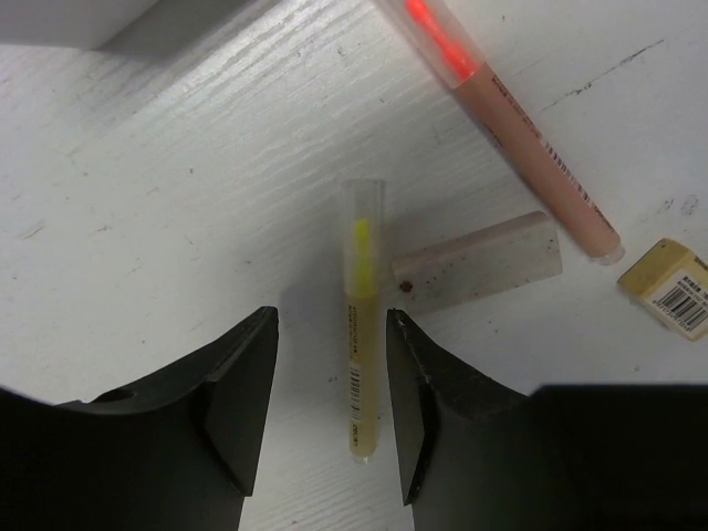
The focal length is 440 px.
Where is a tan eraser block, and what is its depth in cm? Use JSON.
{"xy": [667, 287], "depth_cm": 14.5}
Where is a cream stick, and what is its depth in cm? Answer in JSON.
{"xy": [357, 365], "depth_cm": 16.1}
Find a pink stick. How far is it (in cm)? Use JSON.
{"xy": [519, 122], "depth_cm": 12.9}
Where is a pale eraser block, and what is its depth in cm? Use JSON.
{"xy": [478, 259], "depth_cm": 14.4}
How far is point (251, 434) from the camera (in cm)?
11.5
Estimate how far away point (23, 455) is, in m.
0.04
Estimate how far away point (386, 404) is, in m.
0.18
